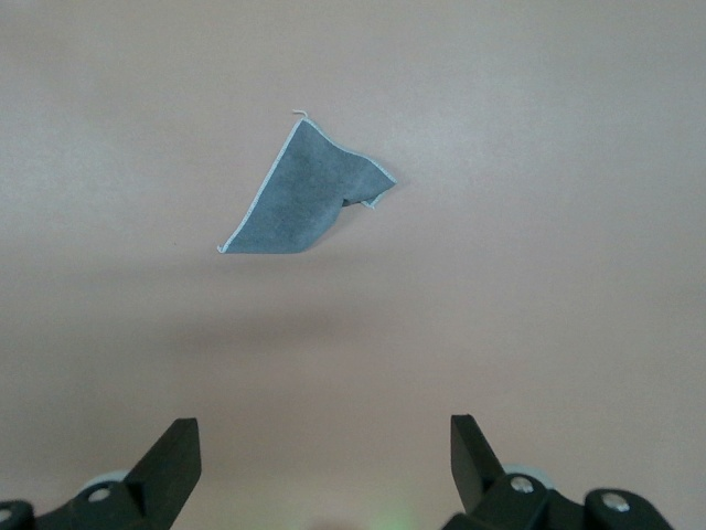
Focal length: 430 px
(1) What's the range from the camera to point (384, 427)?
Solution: 666 mm
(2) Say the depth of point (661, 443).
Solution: 661 mm
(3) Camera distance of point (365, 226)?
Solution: 613 mm
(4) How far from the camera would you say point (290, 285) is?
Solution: 629 mm
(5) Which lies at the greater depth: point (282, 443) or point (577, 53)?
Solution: point (282, 443)
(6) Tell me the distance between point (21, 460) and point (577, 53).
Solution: 1037 mm
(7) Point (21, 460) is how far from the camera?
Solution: 686 mm
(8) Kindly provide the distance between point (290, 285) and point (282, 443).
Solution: 257 mm
